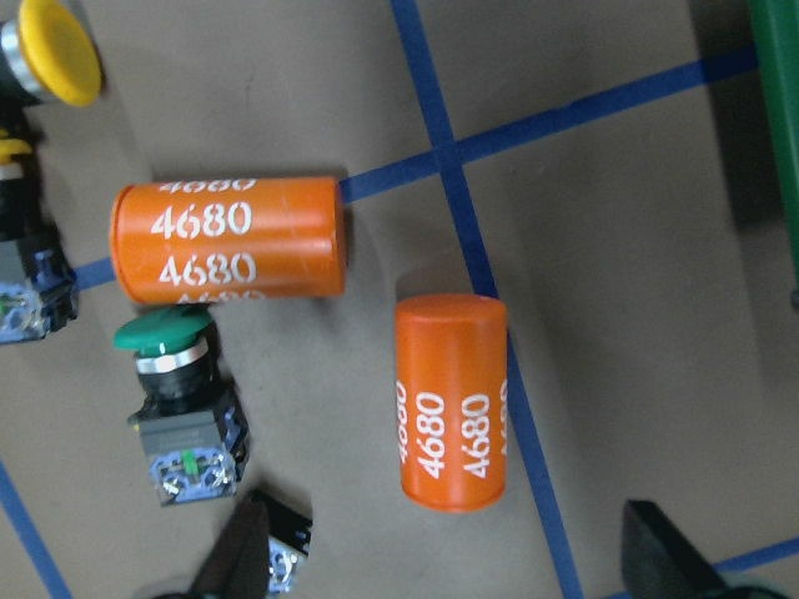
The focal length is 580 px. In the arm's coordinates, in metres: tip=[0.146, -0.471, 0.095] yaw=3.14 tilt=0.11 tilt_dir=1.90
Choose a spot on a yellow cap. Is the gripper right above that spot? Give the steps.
Yellow cap: at (59, 53)
Spot straight below the gripper: (428, 415)
Offset right in the image ≈ -0.131 m
Offset up in the image ≈ 0.136 m
Image right, in the arm's axes = (cos(yaw), sin(yaw)) = (cos(3.14), sin(3.14)) = (-1.000, 0.002)
Image up, in the arm's axes = (-sin(yaw), cos(yaw)) = (-0.002, -1.000)
Move = offset right × image right + offset up × image up = -0.131 × (-1.000, 0.002) + 0.136 × (-0.002, -1.000) = (0.131, -0.136) m
Target = tip + move = (0.146, -0.471) + (0.131, -0.136) = (0.277, -0.607) m
Distance to move = √(0.131² + (-0.136)²) = 0.189 m
Lined up (within 0.02 m)? 0.189 ≥ 0.02, so no
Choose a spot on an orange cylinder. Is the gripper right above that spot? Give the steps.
Orange cylinder: at (451, 336)
Spot straight below the gripper: (428, 415)
Offset right in the image ≈ 0.008 m
Offset up in the image ≈ 0.032 m
Image right, in the arm's axes = (cos(yaw), sin(yaw)) = (cos(3.14), sin(3.14)) = (-1.000, 0.002)
Image up, in the arm's axes = (-sin(yaw), cos(yaw)) = (-0.002, -1.000)
Move = offset right × image right + offset up × image up = 0.008 × (-1.000, 0.002) + 0.032 × (-0.002, -1.000) = (-0.008, -0.032) m
Target = tip + move = (0.146, -0.471) + (-0.008, -0.032) = (0.138, -0.503) m
Distance to move = √((-0.008)² + (-0.032)²) = 0.033 m
Lined up (within 0.02 m)? 0.033 ≥ 0.02, so no
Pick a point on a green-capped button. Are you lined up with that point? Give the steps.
Green-capped button: at (165, 331)
Spot straight below the gripper: (428, 415)
Offset right in the image ≈ -0.101 m
Offset up in the image ≈ 0.034 m
Image right, in the arm's axes = (cos(yaw), sin(yaw)) = (cos(3.14), sin(3.14)) = (-1.000, 0.002)
Image up, in the arm's axes = (-sin(yaw), cos(yaw)) = (-0.002, -1.000)
Move = offset right × image right + offset up × image up = -0.101 × (-1.000, 0.002) + 0.034 × (-0.002, -1.000) = (0.101, -0.034) m
Target = tip + move = (0.146, -0.471) + (0.101, -0.034) = (0.247, -0.505) m
Distance to move = √(0.101² + (-0.034)²) = 0.107 m
Lined up (within 0.02 m)? 0.107 ≥ 0.02, so no
